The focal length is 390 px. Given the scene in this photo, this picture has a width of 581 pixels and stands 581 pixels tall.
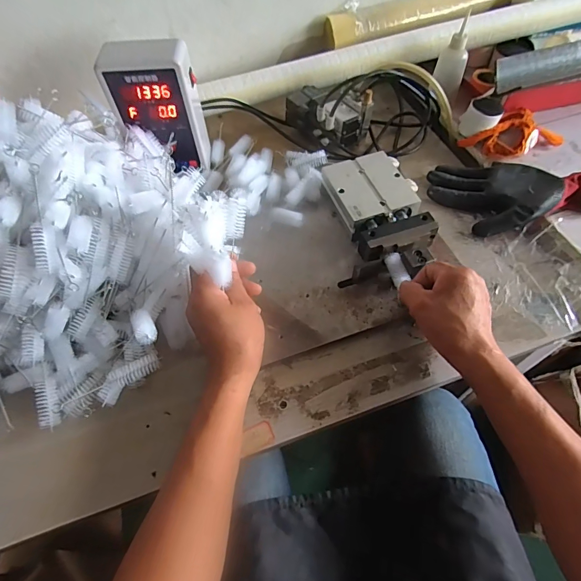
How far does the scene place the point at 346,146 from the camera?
0.63m

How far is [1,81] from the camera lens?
0.59m

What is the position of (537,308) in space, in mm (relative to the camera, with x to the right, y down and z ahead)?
(302, 22, 471)

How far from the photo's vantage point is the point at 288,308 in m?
0.47

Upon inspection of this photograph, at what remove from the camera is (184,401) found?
0.43 m

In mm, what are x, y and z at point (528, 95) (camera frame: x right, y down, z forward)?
(384, -314, 620)

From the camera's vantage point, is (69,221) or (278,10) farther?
(278,10)

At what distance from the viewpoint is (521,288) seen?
19.17 inches

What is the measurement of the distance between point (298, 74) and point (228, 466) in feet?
2.00

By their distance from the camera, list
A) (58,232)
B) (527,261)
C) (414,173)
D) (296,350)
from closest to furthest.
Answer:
(58,232) → (296,350) → (527,261) → (414,173)

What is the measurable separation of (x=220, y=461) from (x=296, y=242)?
0.936 ft

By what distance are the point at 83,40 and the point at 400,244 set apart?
580mm

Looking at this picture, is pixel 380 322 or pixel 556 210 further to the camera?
pixel 556 210

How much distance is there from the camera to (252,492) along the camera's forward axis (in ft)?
1.71

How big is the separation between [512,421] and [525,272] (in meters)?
0.23

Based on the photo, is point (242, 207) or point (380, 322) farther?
point (380, 322)

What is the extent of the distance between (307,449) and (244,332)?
2.632 ft

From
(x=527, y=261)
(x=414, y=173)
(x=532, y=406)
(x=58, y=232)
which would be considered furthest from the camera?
(x=414, y=173)

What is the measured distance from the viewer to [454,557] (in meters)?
0.44

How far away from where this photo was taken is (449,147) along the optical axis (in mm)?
641

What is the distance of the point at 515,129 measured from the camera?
0.60m

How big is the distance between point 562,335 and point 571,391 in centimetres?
48.4

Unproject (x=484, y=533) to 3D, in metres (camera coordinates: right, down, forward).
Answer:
(0.223, 0.279, 0.443)
